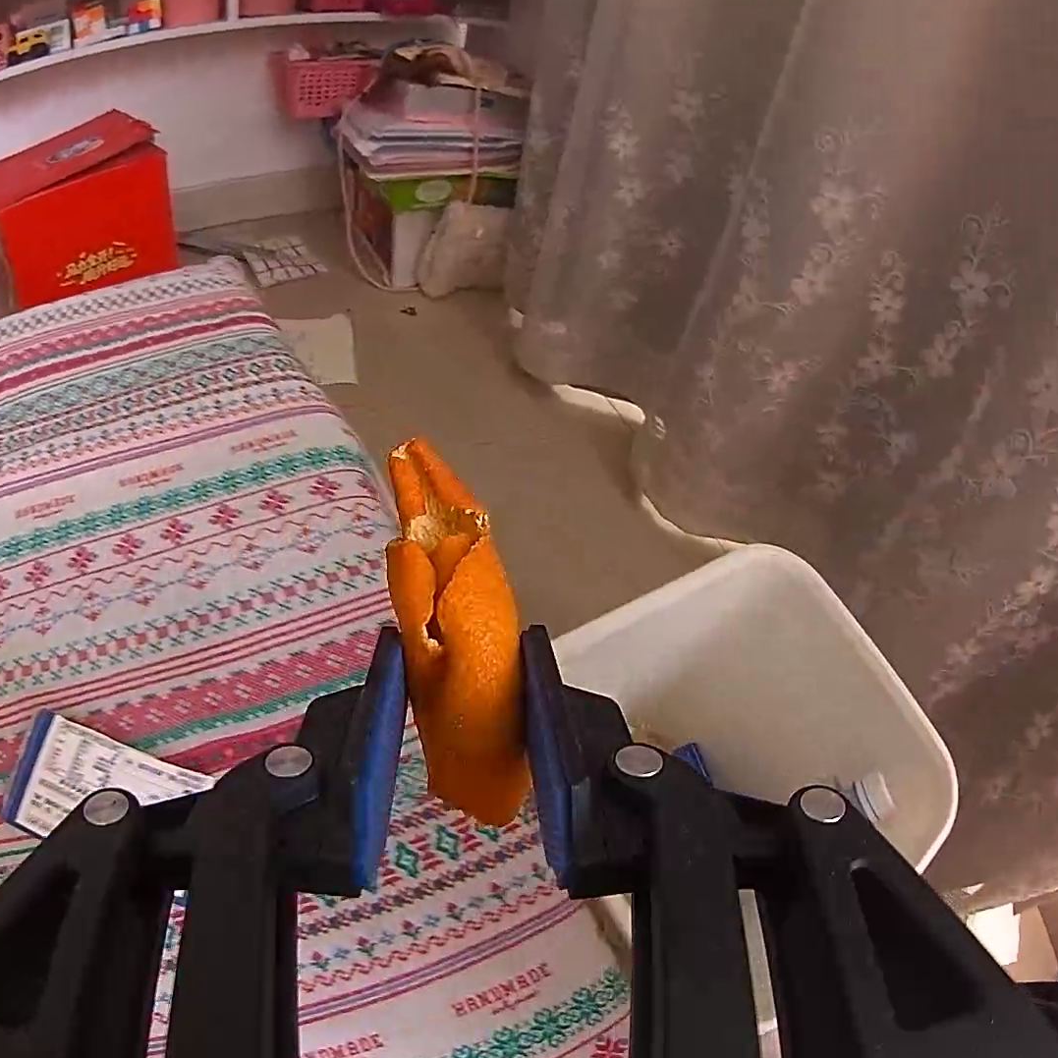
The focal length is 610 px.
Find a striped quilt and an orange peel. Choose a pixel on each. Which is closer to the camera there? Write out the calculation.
Striped quilt: pixel (155, 533), depth: about 29.4 cm
Orange peel: pixel (455, 609), depth: about 10.7 cm
Depths: 10.7 < 29.4
Closer to the camera: orange peel
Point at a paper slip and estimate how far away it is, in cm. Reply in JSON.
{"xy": [62, 764], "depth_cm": 19.2}
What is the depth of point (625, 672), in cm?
35.2
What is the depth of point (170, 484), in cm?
31.9
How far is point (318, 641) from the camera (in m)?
0.268
